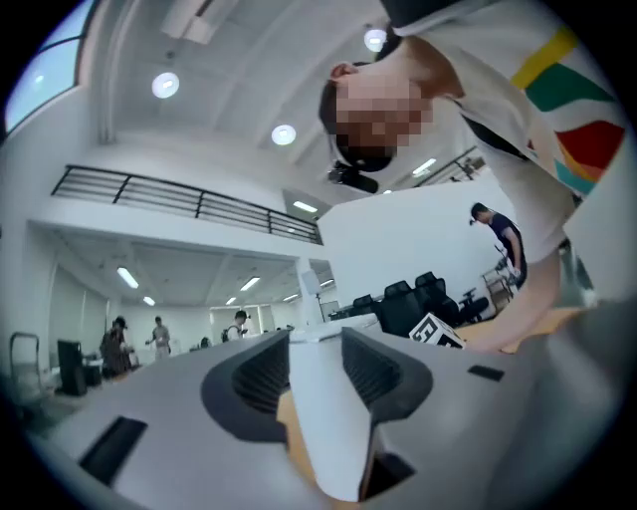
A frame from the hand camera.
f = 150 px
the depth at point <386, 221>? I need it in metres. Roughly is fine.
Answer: Its depth is about 3.4 m.
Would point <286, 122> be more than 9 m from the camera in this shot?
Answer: No
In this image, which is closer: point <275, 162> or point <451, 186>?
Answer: point <451, 186>
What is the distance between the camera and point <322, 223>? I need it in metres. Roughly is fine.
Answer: 4.6 m, roughly.
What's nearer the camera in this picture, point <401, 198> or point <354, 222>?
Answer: Looks like point <401, 198>.
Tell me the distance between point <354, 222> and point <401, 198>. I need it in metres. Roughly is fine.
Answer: It's about 1.3 m.
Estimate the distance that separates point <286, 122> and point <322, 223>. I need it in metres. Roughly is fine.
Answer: It comes to 3.6 m.
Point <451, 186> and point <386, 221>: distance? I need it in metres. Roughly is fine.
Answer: 1.7 m or so.
